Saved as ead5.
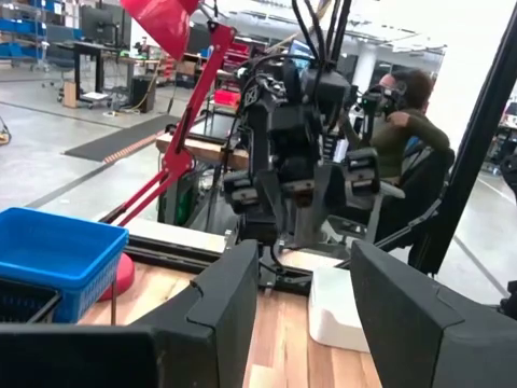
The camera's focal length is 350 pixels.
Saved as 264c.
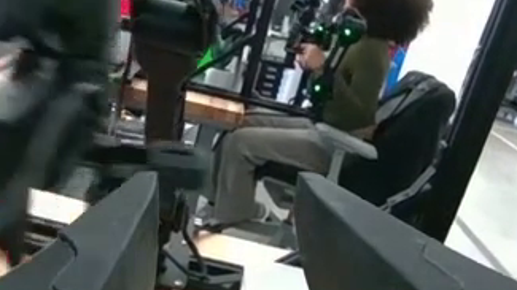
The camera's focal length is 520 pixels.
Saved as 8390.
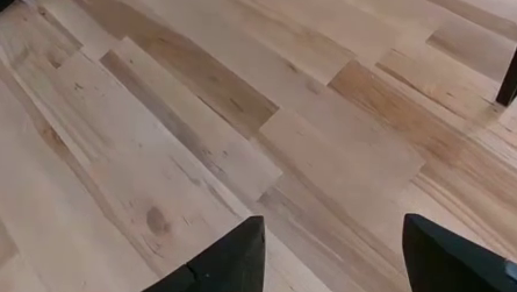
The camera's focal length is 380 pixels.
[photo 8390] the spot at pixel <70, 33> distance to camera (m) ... 0.53
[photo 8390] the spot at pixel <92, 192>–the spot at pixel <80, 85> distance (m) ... 0.15
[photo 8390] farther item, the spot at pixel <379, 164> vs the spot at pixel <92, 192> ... spot at pixel <92, 192>
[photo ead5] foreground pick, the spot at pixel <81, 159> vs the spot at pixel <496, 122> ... spot at pixel <496, 122>
